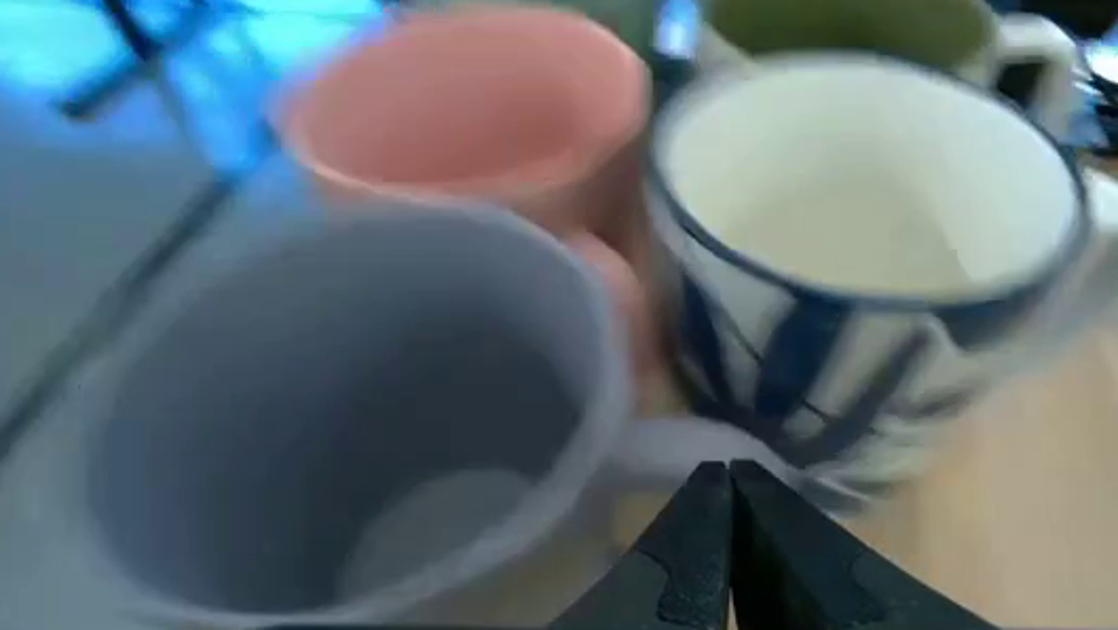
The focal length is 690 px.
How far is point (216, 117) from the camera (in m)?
2.12
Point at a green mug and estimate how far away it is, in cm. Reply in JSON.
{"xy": [918, 20], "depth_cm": 23.6}
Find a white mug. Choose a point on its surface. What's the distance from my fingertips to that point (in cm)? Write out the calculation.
Where the fingertips would meet: at (722, 486), depth ≈ 11.0 cm
White mug: at (941, 220), depth ≈ 15.4 cm
Forward = object depth - fingertip depth = 15.4 - 11.0 = 4.4 cm
Right of the fingertips ≈ 5.4 cm
Down from the fingertips ≈ -5.2 cm
Distance = sqrt(forward^2 + right^2 + down^2) = sqrt(4.4^2 + 5.4^2 + (-5.2)^2) = 8.7 cm
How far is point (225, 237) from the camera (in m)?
1.75
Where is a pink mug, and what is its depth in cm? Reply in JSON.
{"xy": [480, 104], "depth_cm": 19.7}
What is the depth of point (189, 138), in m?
2.05
